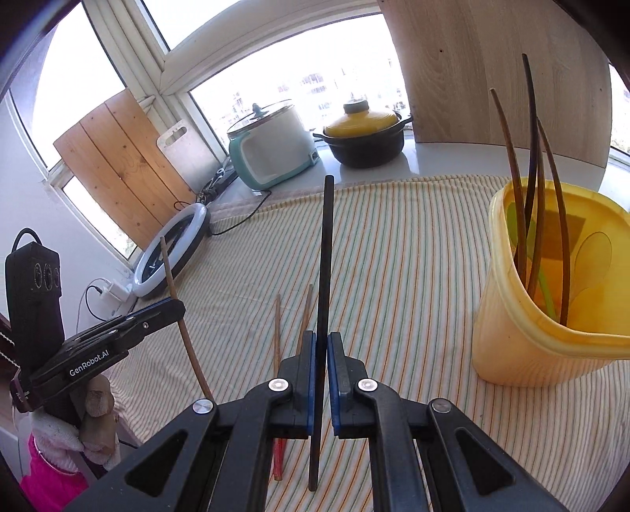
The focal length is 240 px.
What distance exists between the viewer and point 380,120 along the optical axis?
1.175 ft

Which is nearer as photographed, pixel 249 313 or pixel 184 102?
pixel 249 313

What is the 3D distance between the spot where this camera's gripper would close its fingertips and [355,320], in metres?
0.13

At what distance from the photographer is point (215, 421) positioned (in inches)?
2.48

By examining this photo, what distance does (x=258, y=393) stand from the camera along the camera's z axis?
0.243ft

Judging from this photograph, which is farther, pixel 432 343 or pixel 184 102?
pixel 184 102

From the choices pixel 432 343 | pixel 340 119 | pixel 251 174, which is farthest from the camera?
pixel 251 174

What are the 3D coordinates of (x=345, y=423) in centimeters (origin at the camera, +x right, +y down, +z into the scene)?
(0.9, 4.7, 6.5)

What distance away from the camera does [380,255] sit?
0.29m

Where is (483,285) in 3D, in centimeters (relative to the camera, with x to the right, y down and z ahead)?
(17.9, 1.3, 21.7)

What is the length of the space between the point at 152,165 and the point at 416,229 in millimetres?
661

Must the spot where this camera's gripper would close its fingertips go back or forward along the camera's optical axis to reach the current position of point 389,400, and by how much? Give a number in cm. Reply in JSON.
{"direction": "back", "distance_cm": 6.0}

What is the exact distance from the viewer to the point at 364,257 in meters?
0.30

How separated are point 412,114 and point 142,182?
2.198 ft

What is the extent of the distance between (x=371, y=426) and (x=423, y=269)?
0.737 feet

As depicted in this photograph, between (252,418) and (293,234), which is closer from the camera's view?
(252,418)

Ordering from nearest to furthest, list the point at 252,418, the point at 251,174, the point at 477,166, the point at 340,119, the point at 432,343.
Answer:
the point at 252,418
the point at 432,343
the point at 477,166
the point at 340,119
the point at 251,174

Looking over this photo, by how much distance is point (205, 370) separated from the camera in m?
0.28

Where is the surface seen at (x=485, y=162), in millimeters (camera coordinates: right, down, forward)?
(313, -206, 334)

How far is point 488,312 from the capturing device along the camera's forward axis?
132mm

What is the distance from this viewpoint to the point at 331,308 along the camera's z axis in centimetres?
27.0

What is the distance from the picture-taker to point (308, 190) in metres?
0.43

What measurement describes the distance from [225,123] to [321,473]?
85.8cm

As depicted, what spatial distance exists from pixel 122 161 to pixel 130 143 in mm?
58

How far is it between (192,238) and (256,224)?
12.4 cm

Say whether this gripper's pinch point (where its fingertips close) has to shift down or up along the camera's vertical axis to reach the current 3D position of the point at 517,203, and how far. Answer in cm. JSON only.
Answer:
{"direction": "up", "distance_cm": 8.0}

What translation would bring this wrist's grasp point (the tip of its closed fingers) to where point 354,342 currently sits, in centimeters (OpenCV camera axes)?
(3.7, 3.3, 10.8)
